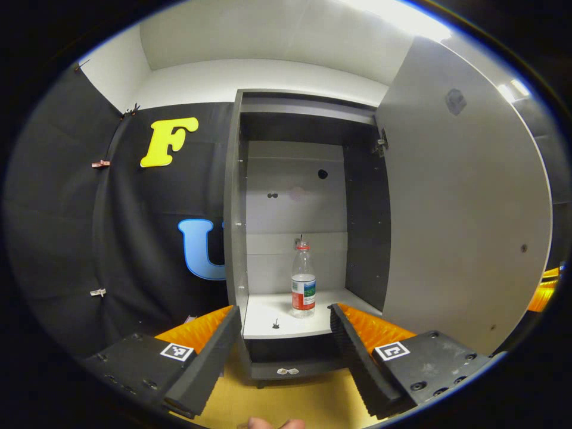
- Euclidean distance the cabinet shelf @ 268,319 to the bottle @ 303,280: 15.1 cm.
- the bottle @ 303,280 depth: 43.5 cm.
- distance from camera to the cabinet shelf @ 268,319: 41.9 cm.
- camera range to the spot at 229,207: 32.7 cm.
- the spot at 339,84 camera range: 101.1 cm.
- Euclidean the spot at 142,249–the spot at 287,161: 76.1 cm.
